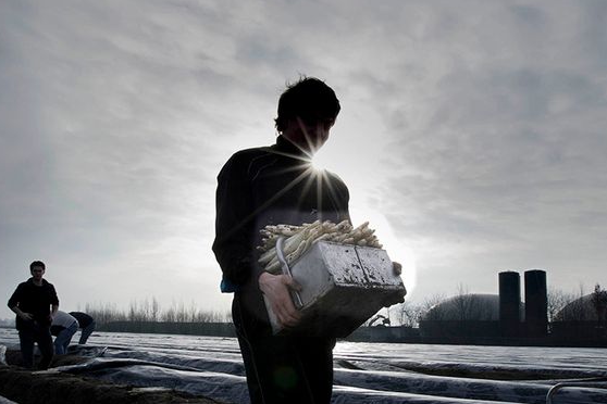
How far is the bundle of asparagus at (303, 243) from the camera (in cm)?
143.5
